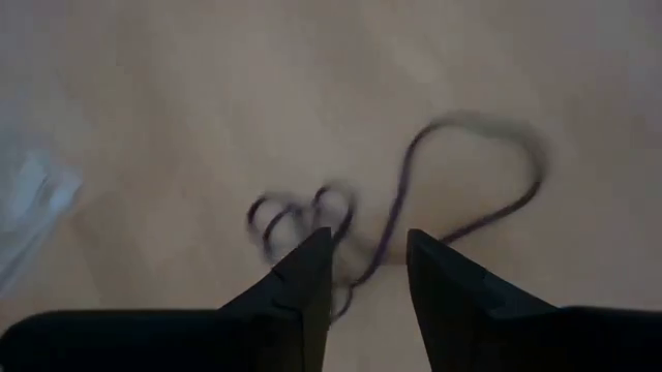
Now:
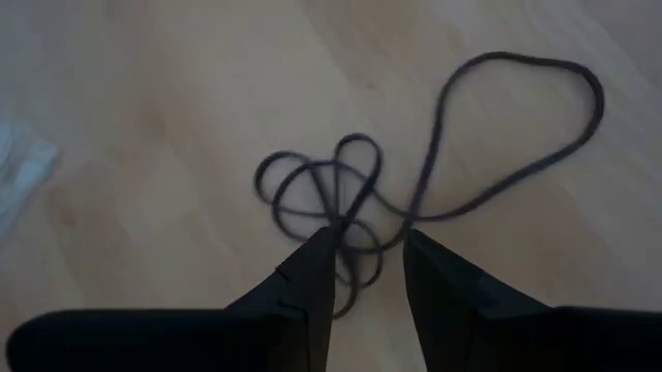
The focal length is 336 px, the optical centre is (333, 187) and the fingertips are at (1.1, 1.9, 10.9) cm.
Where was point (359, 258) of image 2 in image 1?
[335, 291]
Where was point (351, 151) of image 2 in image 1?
[328, 199]
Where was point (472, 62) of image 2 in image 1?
[432, 127]
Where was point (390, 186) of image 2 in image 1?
[361, 230]
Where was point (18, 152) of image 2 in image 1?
[51, 180]
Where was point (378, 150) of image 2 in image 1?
[350, 199]
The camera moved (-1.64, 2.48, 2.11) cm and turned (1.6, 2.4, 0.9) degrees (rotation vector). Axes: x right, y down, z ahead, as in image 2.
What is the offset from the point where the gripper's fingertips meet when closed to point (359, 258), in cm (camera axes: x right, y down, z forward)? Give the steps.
Same point in image 1: (335, 291)
Lens distortion: small
With the camera's turn undone = (335, 291) rotated by (-1.6, -2.4, -0.9) degrees = (323, 301)
Parallax in y = 301 − 258 = 43 px
Pixels from centre = 301 − 187 = 114 px
Depth = (focal length × move down − pixels from centre × move ahead) ÷ parallax = (336 × 2.48 − 114 × 2.11) ÷ 43 = (833.28 − 240.54) ÷ 43 = 592.74 ÷ 43 = 13.8 cm
Right of the camera = (x − centre x) × depth ÷ focal length = (359 − 333) × 13.8 ÷ 336 = 1.1 cm
Down from the camera = (y − centre y) × depth ÷ focal length = (258 − 187) × 13.8 ÷ 336 = 2.9 cm
Offset = (right, down, depth) − fingertips = (1.1, 2.9, 13.8) − (1.1, 1.9, 10.9) = (0.0, 1.0, 2.9) cm
Is that point where the fingertips would close? no
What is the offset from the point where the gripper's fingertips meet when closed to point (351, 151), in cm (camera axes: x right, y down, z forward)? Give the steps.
Same point in image 1: (328, 199)
Lens distortion: small
With the camera's turn undone = (328, 199) rotated by (-1.6, -2.4, -0.9) degrees = (314, 209)
Parallax in y = 209 − 151 = 58 px
Pixels from centre = 209 − 187 = 22 px
Depth = (focal length × move down − pixels from centre × move ahead) ÷ parallax = (336 × 2.48 − 22 × 2.11) ÷ 58 = (833.28 − 46.42) ÷ 58 = 786.86 ÷ 58 = 13.6 cm
Right of the camera = (x − centre x) × depth ÷ focal length = (351 − 333) × 13.6 ÷ 336 = 0.7 cm
Down from the camera = (y − centre y) × depth ÷ focal length = (151 − 187) × 13.6 ÷ 336 = -1.5 cm
Offset = (right, down, depth) − fingertips = (0.7, -1.5, 13.6) − (1.1, 1.9, 10.9) = (-0.4, -3.4, 2.7) cm
Is that point where the fingertips would close? no
